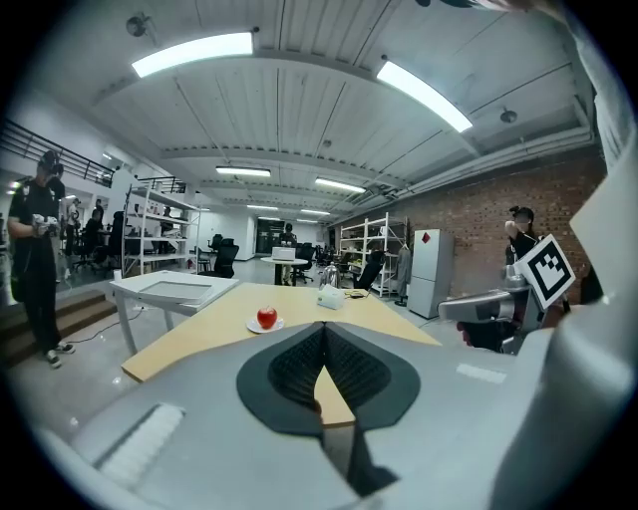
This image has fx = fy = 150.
Query: Find the distance between the point at 429,132 and the camera.
Result: 1.56 metres
Query: What depth would a depth sensor at the camera report for the point at 378,166?
Result: 2.81 metres
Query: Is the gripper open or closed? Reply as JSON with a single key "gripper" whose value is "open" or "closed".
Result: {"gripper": "closed"}
Query: Which object lies further away from the lens, the apple at 267,318 or the point at 248,232?
Result: The point at 248,232
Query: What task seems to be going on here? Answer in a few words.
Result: Apparently robot handling of tabletop objects
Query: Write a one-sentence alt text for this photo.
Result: A wide-angle view over a robot gripper shows a red apple on a white plate on a wooden table, in a large room with people and shelves.
